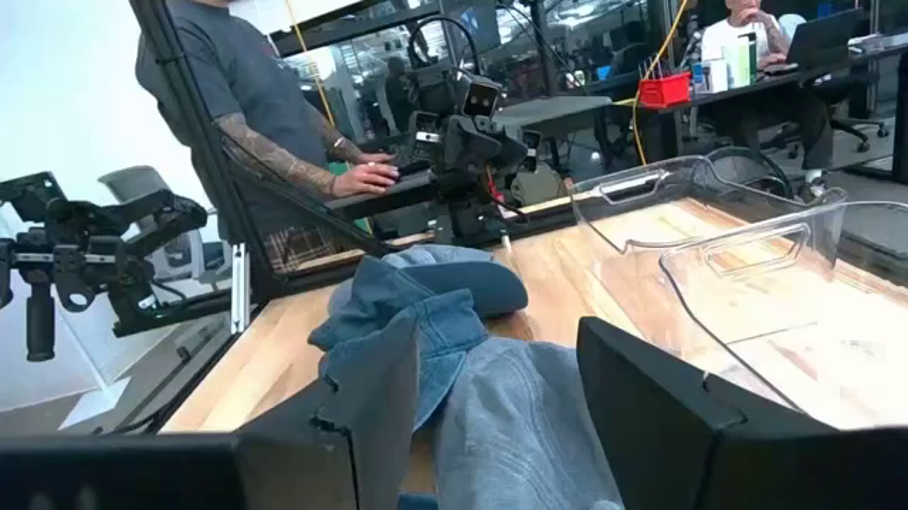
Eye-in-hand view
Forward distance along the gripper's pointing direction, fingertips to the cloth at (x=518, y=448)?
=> 11.1 cm
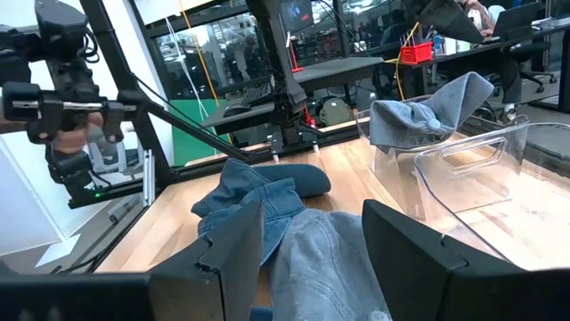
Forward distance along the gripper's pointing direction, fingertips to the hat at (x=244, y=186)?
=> 28.4 cm
